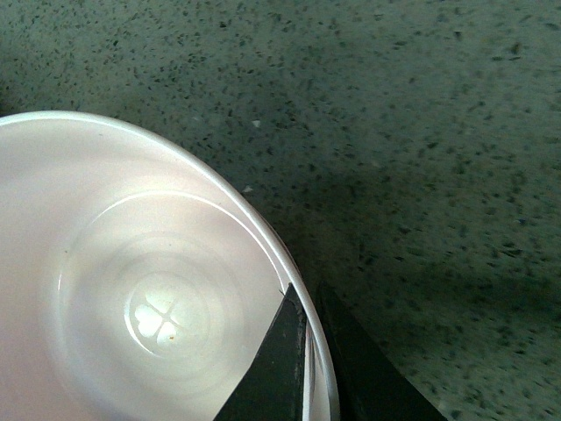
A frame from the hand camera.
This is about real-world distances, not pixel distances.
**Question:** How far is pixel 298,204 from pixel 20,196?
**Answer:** It comes to 8.9 cm.

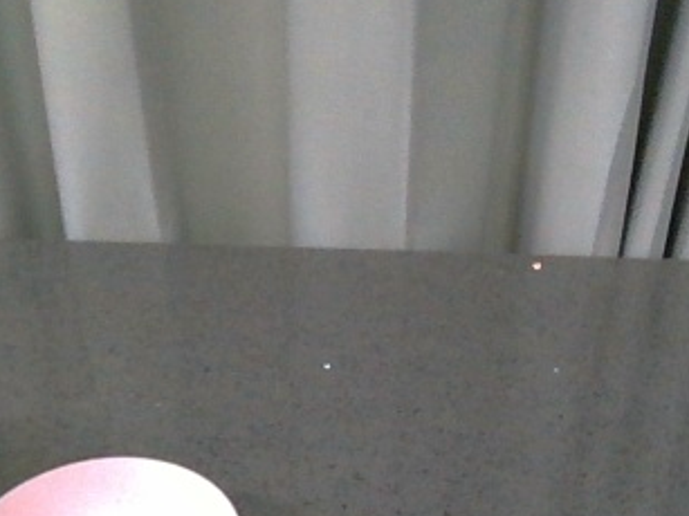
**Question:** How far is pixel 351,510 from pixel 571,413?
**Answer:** It comes to 15.8 cm.

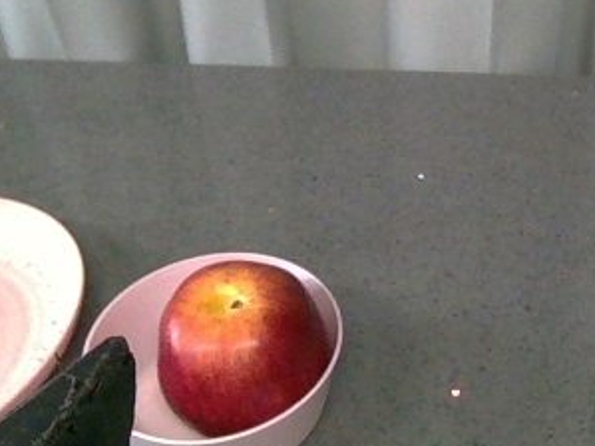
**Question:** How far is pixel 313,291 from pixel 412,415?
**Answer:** It comes to 7.9 cm.

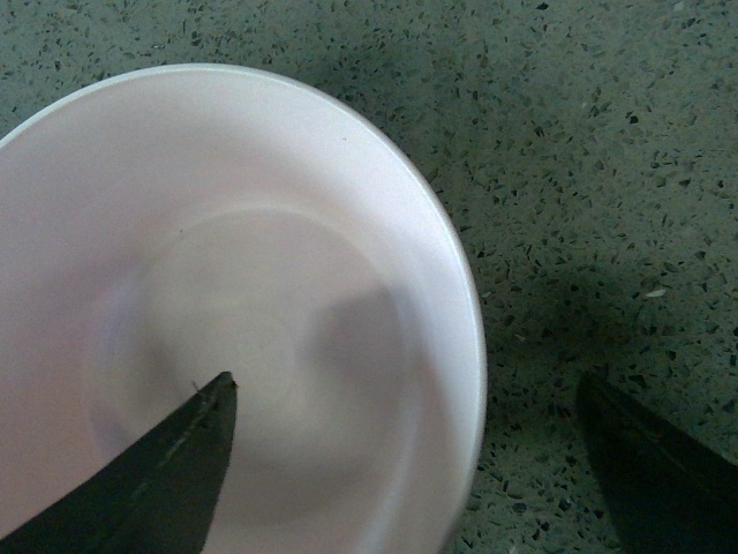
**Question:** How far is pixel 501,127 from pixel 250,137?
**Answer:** It comes to 6.8 cm.

